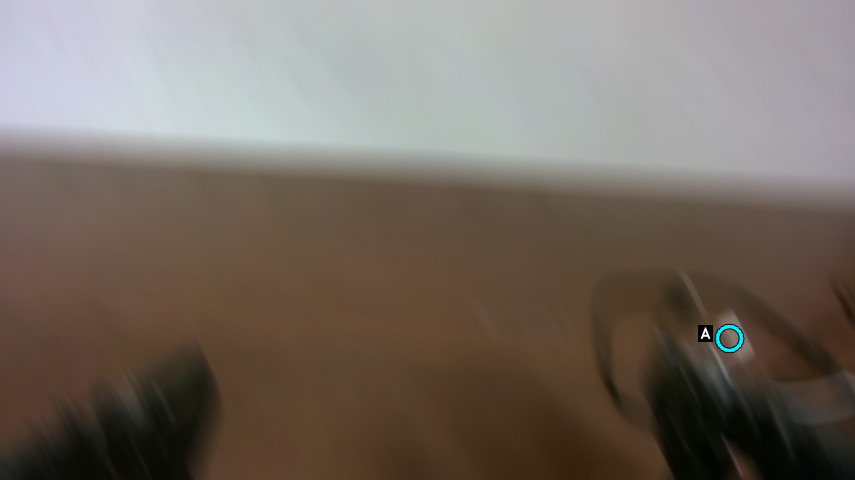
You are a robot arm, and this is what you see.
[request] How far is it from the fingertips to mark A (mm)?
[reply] I'd put it at 351mm.
